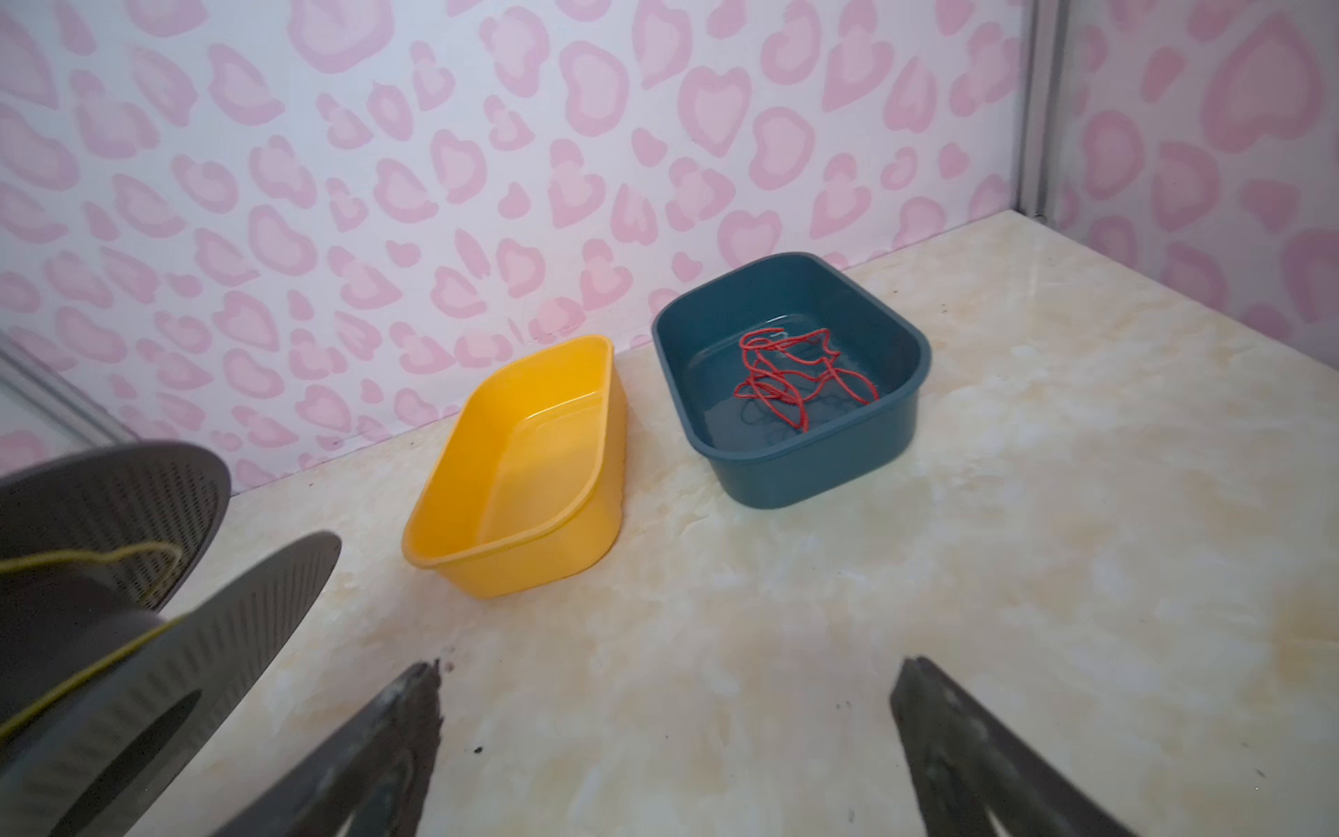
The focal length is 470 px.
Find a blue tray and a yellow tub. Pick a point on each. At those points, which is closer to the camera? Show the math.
Blue tray: at (774, 466), depth ≈ 28.5 cm
Yellow tub: at (518, 513), depth ≈ 41.9 cm
Compare the depths: 28.5 < 41.9
Answer: blue tray
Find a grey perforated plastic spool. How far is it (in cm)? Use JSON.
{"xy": [188, 684], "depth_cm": 14.1}
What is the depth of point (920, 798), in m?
0.085
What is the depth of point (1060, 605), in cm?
22.7
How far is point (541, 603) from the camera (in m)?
0.342
